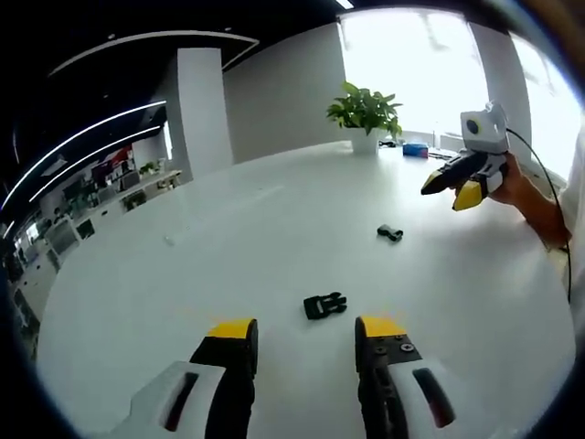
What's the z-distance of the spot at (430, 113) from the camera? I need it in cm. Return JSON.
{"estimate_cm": 146.3}
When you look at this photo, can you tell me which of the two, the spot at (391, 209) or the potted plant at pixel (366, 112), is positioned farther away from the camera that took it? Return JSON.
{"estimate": "potted plant at pixel (366, 112)"}
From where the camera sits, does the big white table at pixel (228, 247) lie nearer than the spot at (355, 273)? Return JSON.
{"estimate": false}
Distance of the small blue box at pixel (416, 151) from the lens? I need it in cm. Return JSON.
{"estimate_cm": 75.5}
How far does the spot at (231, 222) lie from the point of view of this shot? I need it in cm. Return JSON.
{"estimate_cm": 31.2}
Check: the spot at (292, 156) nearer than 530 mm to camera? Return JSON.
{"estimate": false}
